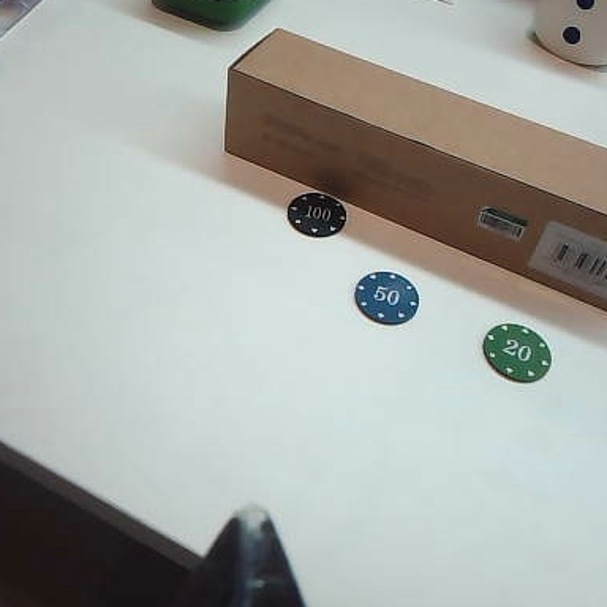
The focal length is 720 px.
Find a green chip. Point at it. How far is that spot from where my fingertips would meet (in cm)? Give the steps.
Where the fingertips would meet: at (250, 521), depth: about 9.6 cm
Green chip: at (517, 353), depth: about 41.0 cm
Forward = object depth - fingertip depth = 41.0 - 9.6 = 31.4 cm
Right of the fingertips: about 12.3 cm
Down from the fingertips: about 2.7 cm
Total distance = sqrt(forward^2 + right^2 + down^2) = sqrt(31.4^2 + 12.3^2 + 2.7^2) = 33.8 cm
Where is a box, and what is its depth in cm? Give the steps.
Pixel: (563, 211)
Opposite edges: (432, 236), (481, 104)
Apparent size = sqrt((481 - 432)^2 + (236 - 104)^2) = 141 px
Real size: about 8.9 cm
Distance from the camera = focal length * real size / apparent size = 720 * 8.9 / 141 = 45.4 cm
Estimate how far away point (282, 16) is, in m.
0.633
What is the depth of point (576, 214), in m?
0.411
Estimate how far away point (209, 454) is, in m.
0.349
